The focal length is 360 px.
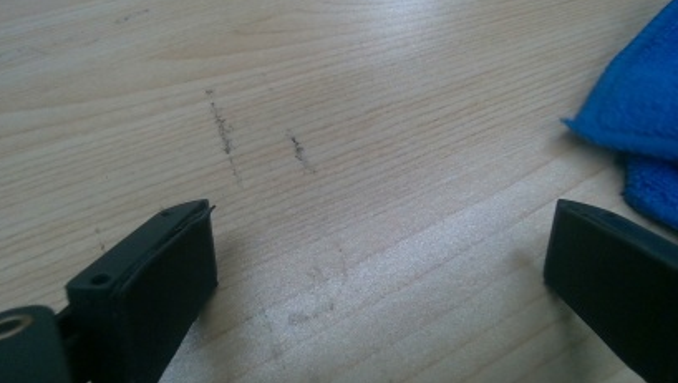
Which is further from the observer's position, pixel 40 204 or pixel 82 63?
pixel 82 63

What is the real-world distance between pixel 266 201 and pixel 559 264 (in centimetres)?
7.8

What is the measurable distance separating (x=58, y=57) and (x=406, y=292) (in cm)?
15.5

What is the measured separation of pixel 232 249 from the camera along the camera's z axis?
0.336 ft

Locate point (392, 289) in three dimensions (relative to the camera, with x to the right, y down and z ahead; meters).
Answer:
(0.014, 0.026, 0.096)

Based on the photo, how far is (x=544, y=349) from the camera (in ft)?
0.292

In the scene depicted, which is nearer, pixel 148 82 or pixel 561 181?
pixel 561 181

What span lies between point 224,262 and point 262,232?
0.044 feet

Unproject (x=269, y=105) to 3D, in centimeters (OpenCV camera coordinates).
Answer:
(-2.4, -3.0, 12.6)

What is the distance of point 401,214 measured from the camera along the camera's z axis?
106mm

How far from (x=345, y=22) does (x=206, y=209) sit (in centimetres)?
10.1

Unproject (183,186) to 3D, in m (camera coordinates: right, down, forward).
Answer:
(-0.048, -0.002, 0.112)

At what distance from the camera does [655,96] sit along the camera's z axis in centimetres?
10.9

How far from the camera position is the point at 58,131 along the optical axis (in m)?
0.122

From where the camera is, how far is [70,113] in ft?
0.413

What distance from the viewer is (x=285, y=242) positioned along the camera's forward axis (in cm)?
10.3

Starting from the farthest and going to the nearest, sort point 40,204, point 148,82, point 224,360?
point 148,82 → point 40,204 → point 224,360

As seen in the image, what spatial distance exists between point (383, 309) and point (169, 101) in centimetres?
10.1

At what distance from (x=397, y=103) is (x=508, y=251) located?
0.060 metres

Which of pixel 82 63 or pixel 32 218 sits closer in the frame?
pixel 32 218

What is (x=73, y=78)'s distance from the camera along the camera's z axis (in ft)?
0.438

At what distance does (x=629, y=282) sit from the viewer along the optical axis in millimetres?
63

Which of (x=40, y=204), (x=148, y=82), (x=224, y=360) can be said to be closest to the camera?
(x=224, y=360)
